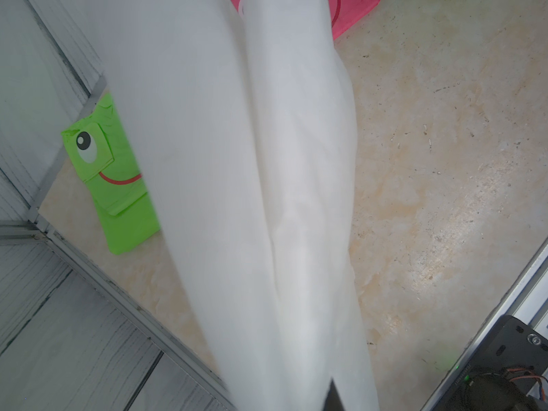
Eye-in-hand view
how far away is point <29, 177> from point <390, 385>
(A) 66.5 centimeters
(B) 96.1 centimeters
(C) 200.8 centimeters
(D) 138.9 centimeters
A
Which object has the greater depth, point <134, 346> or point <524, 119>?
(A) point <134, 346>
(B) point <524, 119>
A
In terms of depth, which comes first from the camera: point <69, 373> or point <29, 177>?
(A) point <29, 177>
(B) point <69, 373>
B
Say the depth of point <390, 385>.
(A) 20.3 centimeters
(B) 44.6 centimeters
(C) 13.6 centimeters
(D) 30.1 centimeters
D
